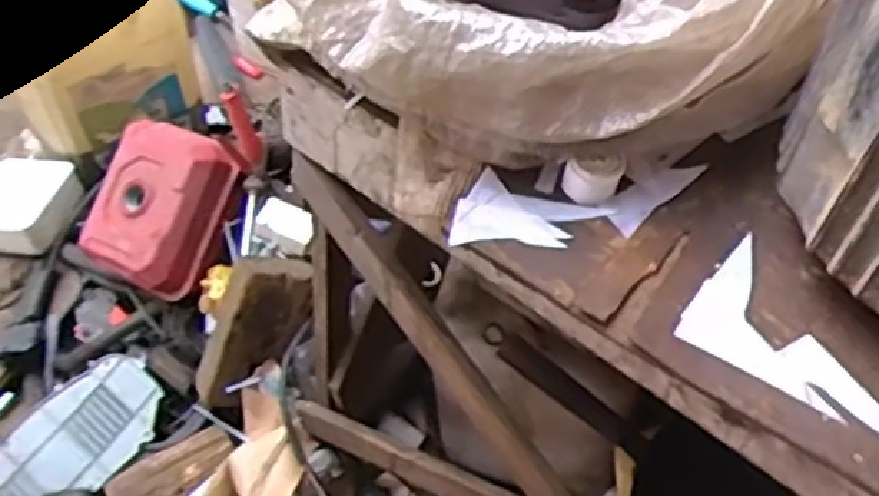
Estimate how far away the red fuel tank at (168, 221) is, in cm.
130.7
